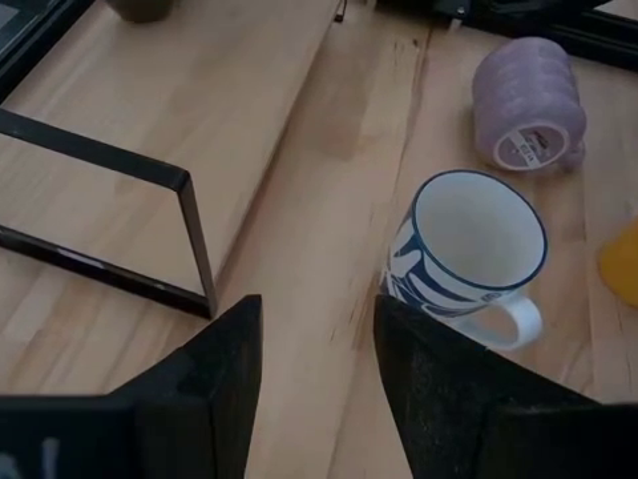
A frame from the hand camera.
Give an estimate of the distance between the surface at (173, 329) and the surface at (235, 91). ~21.4 cm
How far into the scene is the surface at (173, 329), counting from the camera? ~31.6 cm
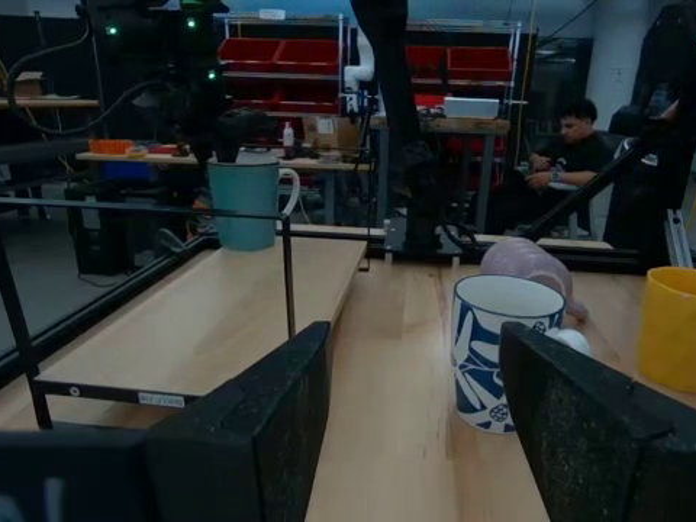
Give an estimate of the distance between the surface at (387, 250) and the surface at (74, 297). ~289.0 cm
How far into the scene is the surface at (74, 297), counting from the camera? ~303.4 cm
